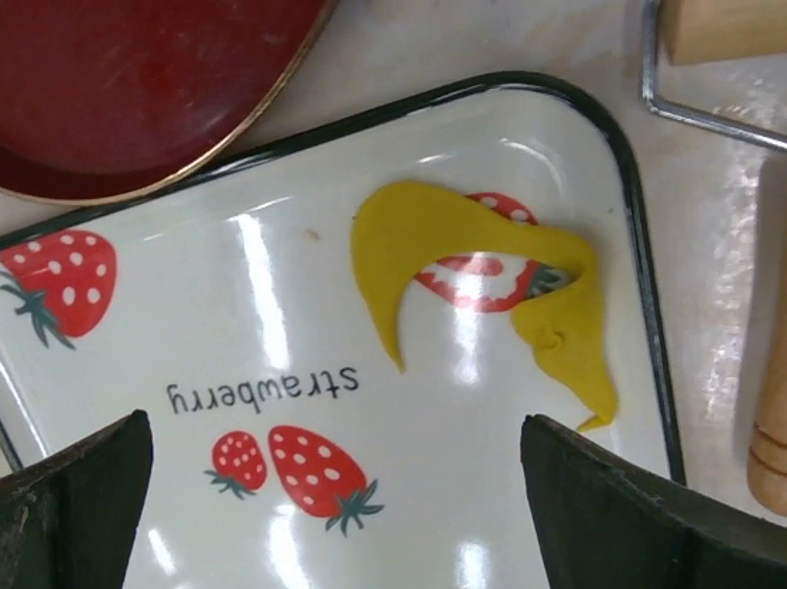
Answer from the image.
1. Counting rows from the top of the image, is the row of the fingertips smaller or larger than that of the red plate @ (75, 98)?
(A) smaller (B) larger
(B) larger
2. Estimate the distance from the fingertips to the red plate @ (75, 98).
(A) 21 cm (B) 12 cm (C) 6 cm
(A) 21 cm
